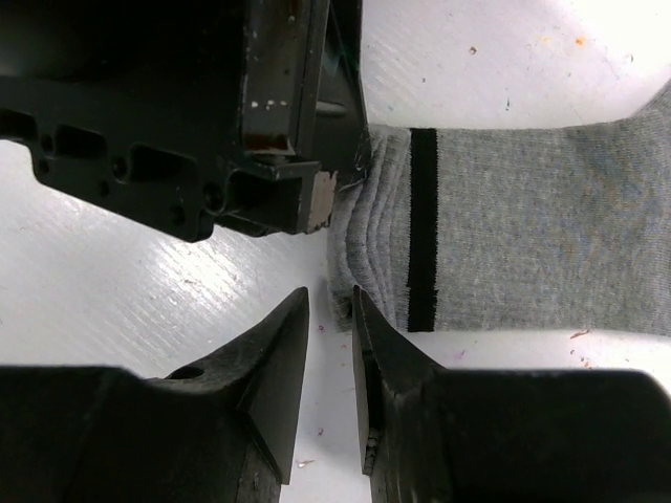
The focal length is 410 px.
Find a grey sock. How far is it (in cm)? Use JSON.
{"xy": [522, 227], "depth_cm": 16.5}
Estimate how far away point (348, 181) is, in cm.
13.8
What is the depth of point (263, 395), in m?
0.085
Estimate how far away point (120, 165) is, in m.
0.067
